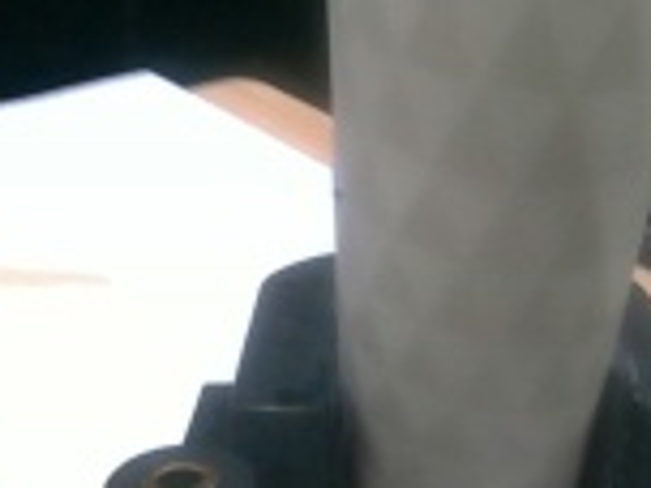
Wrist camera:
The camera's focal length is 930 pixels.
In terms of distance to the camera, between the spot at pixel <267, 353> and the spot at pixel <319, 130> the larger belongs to the spot at pixel <319, 130>.
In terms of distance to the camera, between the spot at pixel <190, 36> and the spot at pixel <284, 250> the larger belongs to the spot at pixel <190, 36>.
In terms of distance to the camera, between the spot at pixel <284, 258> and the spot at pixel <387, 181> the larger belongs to the spot at pixel <284, 258>.
